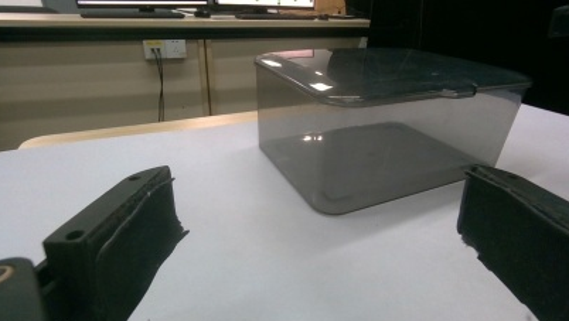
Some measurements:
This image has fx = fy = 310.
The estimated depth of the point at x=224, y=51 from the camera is 57.7 in.
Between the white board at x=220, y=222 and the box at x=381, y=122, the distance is 5.7 in.
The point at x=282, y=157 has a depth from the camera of 11.8 in.
